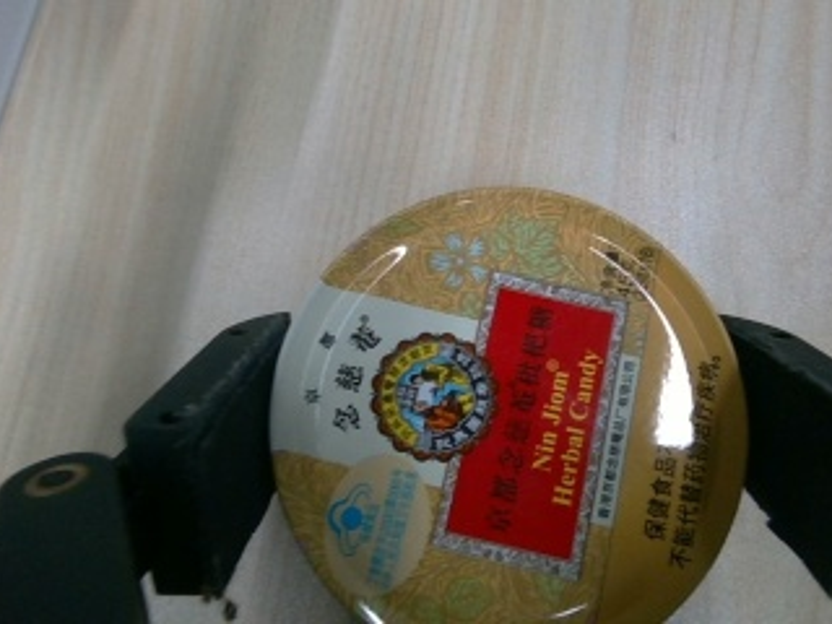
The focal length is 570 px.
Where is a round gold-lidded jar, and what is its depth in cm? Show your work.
Location: (508, 435)
Endpoints: (274, 404), (742, 404)
Size in the image = 742 - 274 = 468 px
Real size ≈ 6.1 cm
Depth = focal length × real size / size in the image = 570 × 6.1 / 468 = 7.4 cm
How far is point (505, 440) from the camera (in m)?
0.082
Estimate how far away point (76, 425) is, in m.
0.104
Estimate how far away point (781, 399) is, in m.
0.076
